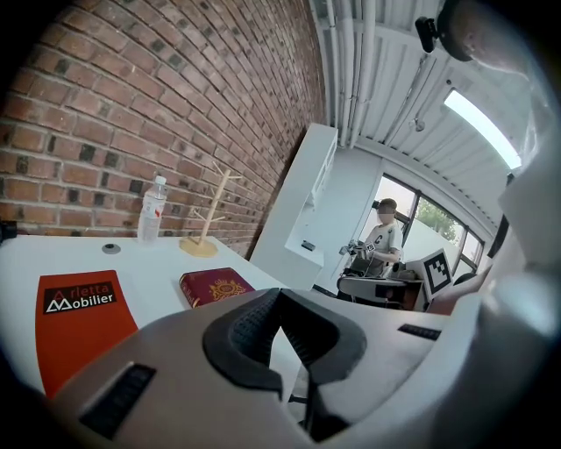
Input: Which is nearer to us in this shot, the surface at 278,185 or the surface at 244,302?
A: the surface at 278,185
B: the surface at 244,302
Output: B
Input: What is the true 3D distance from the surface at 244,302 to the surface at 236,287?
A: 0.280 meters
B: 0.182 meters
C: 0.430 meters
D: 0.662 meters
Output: A
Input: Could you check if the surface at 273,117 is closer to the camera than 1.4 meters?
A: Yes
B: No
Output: A
